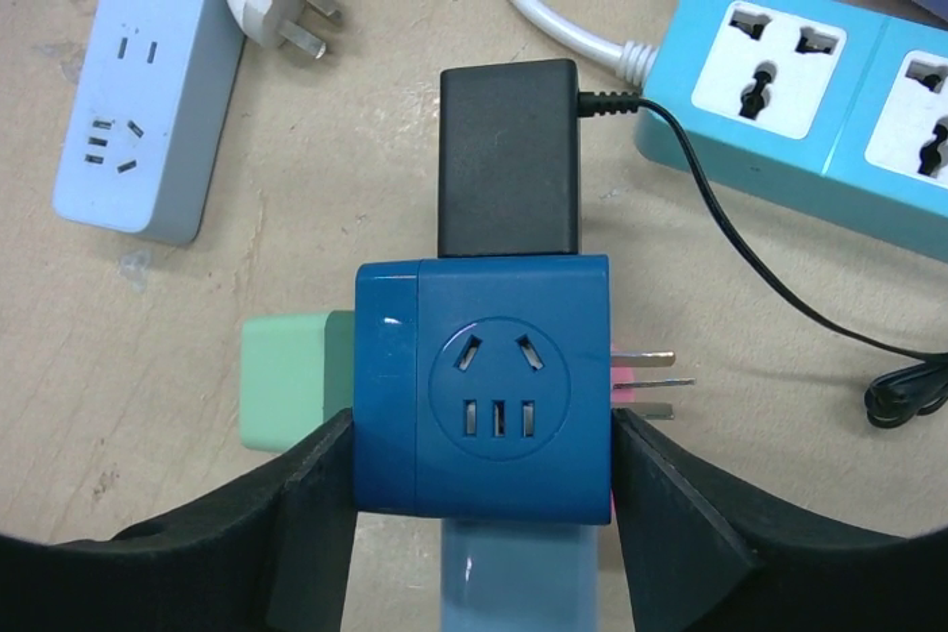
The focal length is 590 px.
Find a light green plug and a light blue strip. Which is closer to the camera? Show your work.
Light green plug: at (296, 345), depth: about 16.5 cm
Light blue strip: at (519, 567), depth: about 14.1 cm
Comparison: 14.1 < 16.5
Closer to the camera: light blue strip
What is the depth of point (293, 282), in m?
0.221
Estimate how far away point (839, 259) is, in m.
0.187
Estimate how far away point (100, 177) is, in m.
0.207
